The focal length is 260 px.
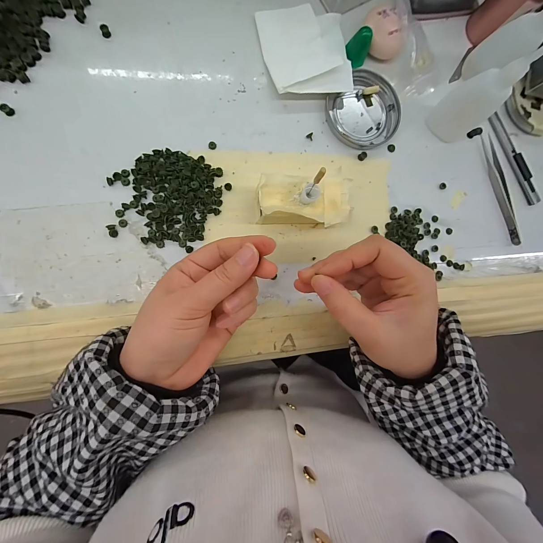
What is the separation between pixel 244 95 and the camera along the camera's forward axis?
25.4cm

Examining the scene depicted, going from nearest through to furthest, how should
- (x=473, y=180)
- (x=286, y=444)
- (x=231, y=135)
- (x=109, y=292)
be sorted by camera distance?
(x=286, y=444) → (x=109, y=292) → (x=231, y=135) → (x=473, y=180)

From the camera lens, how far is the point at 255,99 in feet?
0.84

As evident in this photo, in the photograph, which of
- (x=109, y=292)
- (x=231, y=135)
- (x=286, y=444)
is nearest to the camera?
(x=286, y=444)

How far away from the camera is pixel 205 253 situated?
0.20 m

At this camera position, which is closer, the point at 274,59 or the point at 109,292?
the point at 109,292

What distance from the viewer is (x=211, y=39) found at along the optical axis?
9.91 inches

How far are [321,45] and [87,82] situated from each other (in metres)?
0.22

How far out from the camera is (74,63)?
0.23 m

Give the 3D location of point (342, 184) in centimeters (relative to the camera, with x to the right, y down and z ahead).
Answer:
(6.3, -7.7, 23.1)

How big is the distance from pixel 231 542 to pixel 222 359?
4.72 inches

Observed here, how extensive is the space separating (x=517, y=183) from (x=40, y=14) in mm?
501

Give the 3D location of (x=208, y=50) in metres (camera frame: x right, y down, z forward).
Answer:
(-0.061, -0.213, 0.251)

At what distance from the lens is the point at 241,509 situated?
159mm

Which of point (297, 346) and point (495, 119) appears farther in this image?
point (495, 119)

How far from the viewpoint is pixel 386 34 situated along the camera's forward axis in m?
0.26

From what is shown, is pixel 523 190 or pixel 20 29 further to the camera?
pixel 523 190

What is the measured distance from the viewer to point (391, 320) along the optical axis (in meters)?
0.18

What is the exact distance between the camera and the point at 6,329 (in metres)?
0.21

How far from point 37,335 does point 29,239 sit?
0.265 ft

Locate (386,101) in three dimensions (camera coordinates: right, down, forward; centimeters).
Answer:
(12.2, -18.1, 27.7)

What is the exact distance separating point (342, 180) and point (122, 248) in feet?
0.67
